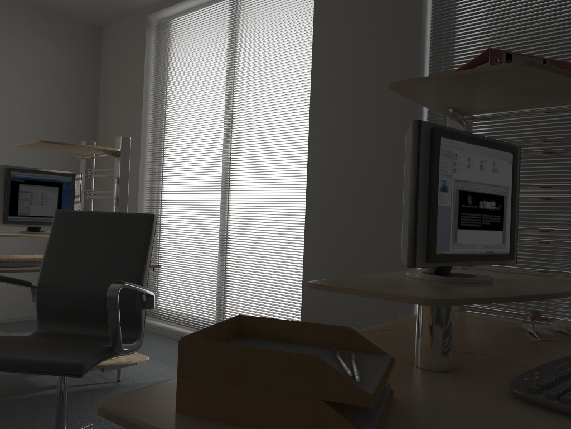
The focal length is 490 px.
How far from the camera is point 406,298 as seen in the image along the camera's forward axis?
105 cm

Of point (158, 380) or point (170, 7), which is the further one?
point (170, 7)

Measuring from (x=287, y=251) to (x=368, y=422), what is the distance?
286 cm

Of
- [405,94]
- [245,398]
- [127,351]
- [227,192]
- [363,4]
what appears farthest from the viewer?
[227,192]

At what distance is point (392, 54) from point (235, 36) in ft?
5.12

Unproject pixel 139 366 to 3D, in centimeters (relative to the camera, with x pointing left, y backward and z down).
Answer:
(100, -339, 104)

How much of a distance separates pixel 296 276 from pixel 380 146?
1.10 m

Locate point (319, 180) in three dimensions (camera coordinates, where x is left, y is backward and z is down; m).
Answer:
(-0.23, -3.32, -0.23)

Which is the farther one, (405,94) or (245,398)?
(405,94)

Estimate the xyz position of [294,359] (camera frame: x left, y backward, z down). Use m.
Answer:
(-0.01, -0.71, 0.21)

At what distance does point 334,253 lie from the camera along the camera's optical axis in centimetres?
322

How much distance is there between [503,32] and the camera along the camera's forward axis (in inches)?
105

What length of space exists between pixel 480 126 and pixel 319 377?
237 centimetres

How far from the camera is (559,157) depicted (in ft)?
8.06

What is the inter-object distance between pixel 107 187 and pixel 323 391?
15.6 ft

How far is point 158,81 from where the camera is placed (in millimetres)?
4672

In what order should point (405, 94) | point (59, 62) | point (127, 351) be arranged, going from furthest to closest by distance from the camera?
point (59, 62), point (127, 351), point (405, 94)

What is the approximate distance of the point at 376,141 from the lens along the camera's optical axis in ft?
10.0

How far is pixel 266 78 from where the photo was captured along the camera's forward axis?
12.4ft

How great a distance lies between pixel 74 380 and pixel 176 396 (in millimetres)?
2664

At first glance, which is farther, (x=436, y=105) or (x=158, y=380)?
(x=158, y=380)

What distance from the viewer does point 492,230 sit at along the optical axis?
1.45 m

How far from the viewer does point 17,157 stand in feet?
15.1
